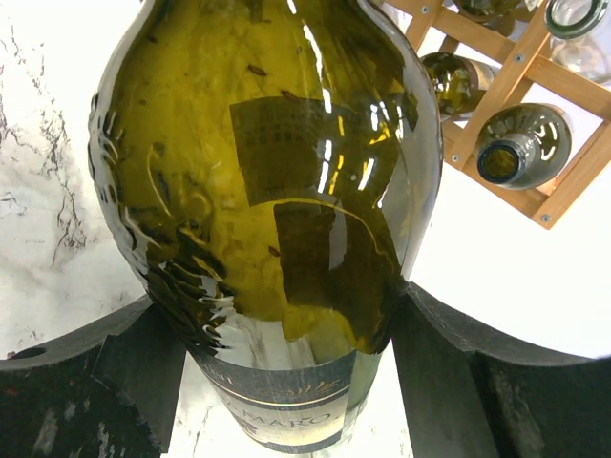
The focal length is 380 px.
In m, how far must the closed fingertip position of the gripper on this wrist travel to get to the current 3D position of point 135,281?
0.099

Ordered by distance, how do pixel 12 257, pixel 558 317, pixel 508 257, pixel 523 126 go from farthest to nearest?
pixel 508 257
pixel 558 317
pixel 523 126
pixel 12 257

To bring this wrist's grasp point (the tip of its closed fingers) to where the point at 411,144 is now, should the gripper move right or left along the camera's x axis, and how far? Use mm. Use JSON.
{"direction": "right", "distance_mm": 23}

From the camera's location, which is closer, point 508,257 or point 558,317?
point 558,317

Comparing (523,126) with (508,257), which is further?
(508,257)

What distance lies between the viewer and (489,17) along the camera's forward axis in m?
0.345

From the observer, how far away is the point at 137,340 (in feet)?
0.301

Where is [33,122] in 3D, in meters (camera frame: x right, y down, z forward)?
(-0.126, -0.050, 0.169)

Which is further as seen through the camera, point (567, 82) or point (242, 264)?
point (567, 82)

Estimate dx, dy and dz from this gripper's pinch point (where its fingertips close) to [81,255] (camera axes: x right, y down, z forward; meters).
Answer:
(-0.103, -0.008, 0.029)

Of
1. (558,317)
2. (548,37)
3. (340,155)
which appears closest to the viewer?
(340,155)

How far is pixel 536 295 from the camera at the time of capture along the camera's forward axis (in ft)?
1.908

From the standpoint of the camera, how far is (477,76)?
41.5 cm

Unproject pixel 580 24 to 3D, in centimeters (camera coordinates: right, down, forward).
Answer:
(16.6, -12.6, 22.6)

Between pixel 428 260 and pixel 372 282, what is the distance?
1.597 feet

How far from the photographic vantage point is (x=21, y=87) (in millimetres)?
167

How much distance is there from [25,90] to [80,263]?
83 mm

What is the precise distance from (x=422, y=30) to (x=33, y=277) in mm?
394

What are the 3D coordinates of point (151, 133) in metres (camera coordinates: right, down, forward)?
(-0.025, -0.016, 0.059)

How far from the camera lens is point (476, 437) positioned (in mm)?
69

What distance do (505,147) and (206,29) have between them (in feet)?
0.753

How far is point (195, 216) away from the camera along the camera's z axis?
0.193 ft

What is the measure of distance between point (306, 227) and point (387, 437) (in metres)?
0.398

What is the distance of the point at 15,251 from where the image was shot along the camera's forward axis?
0.159 m

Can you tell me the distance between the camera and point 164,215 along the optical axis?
0.061 meters

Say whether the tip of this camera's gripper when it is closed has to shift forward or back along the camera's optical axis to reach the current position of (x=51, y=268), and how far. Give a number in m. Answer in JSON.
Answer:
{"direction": "forward", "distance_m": 0.019}
